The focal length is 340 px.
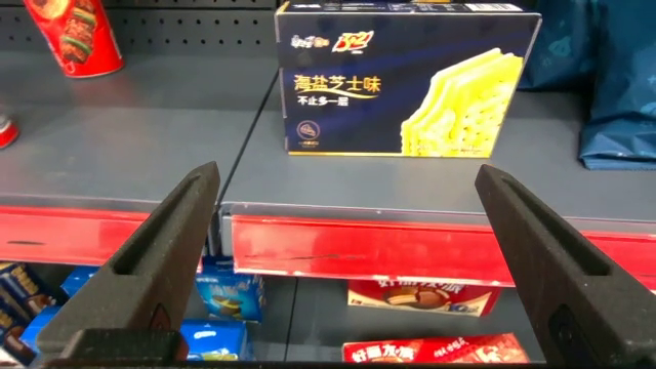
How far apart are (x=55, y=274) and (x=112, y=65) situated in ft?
1.34

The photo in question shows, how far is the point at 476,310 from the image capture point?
1.949 ft

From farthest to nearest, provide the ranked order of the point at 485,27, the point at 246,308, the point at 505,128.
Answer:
the point at 246,308 > the point at 505,128 > the point at 485,27

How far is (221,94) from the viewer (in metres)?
0.37

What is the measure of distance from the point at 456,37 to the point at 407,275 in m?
0.16

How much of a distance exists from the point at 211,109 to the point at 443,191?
239 millimetres

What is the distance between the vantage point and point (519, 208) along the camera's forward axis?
0.10 m

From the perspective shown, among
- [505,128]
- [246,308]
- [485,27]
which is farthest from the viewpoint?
[246,308]

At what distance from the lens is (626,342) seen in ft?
0.20

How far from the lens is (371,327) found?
586 mm

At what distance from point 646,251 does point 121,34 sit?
596mm

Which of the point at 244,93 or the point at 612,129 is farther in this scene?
the point at 244,93

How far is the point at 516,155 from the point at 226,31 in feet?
1.25

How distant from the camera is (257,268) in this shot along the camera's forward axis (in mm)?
234

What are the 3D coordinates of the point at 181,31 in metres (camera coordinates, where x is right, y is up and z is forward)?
(-0.193, 0.203, 0.449)

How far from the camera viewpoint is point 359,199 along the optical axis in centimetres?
23.3

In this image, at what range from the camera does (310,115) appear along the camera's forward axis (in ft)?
0.83

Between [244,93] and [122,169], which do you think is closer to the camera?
[122,169]

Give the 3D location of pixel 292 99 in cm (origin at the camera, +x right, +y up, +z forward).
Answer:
(-2.4, 6.1, 24.6)

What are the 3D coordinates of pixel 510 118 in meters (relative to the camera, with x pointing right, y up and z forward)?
(0.178, 0.062, 0.321)

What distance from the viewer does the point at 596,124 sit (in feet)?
0.91

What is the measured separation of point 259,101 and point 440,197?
0.700 feet
